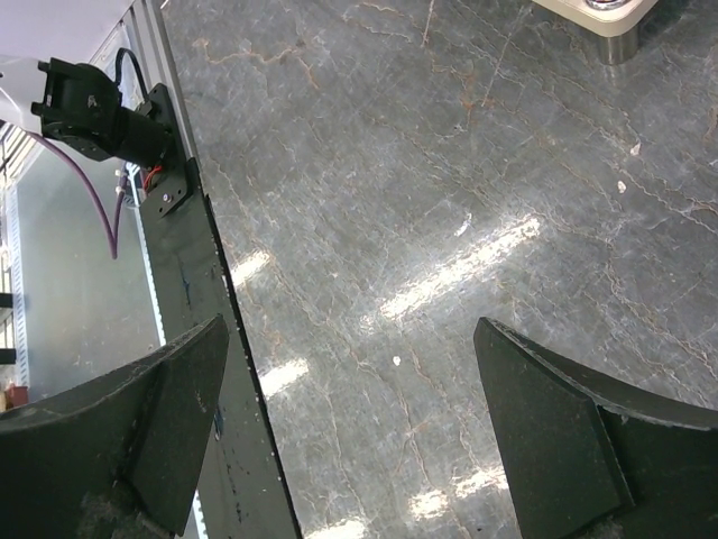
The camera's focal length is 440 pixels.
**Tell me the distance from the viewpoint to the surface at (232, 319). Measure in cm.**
46.8

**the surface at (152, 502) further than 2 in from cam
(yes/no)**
Yes.

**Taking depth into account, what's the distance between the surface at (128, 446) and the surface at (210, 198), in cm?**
47.1

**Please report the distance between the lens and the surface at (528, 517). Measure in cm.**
10.6

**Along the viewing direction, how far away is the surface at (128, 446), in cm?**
8.5

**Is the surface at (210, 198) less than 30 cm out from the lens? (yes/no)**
No.

